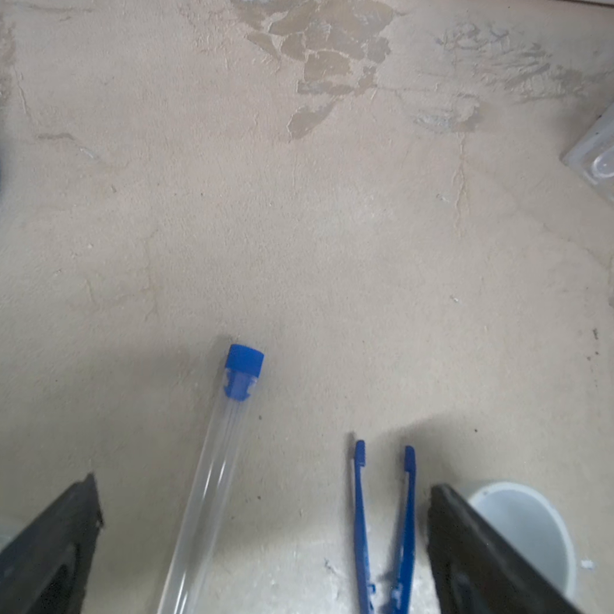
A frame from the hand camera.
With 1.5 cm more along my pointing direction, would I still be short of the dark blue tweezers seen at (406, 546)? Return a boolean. true
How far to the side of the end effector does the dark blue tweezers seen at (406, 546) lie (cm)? I'd say 6.0 cm to the right.
